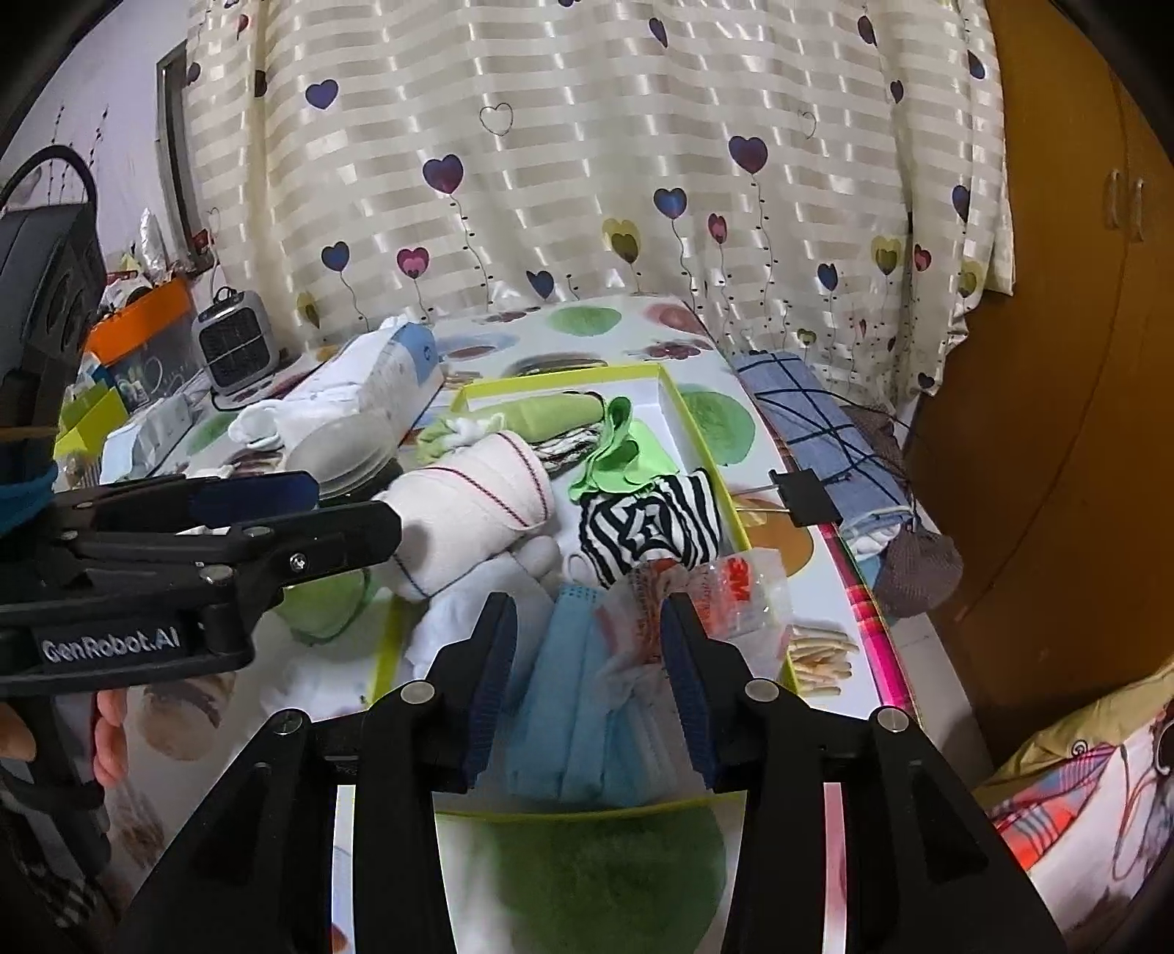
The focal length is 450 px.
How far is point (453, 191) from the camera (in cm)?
54.6
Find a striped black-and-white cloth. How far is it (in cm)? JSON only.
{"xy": [670, 518], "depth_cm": 19.6}
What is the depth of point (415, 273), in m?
0.580
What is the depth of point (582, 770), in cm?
12.1
